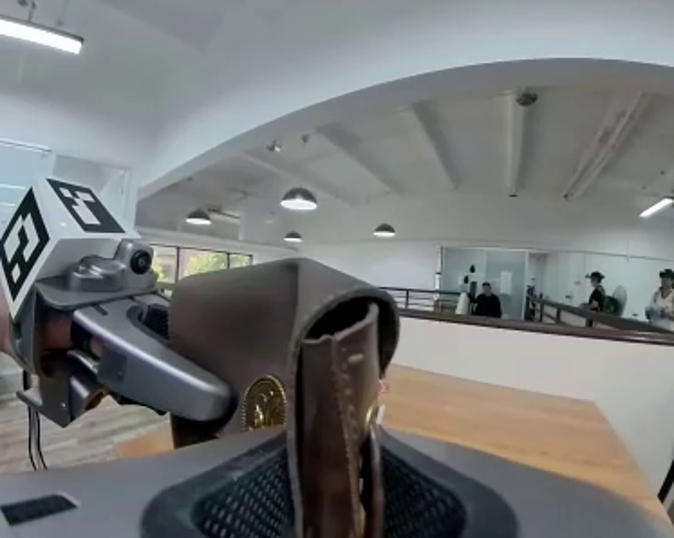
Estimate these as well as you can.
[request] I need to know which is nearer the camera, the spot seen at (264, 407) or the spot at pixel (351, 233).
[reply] the spot seen at (264, 407)
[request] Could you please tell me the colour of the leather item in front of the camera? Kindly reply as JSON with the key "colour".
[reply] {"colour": "brown"}
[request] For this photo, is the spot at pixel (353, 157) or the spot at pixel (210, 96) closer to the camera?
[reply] the spot at pixel (210, 96)
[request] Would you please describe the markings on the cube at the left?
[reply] Blocky black-and-white square marker patterns
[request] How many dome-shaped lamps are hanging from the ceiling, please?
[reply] Four dome-shaped lamps
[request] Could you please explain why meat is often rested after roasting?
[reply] Resting lets the juices settle so that less liquid runs out when the meat is carved.
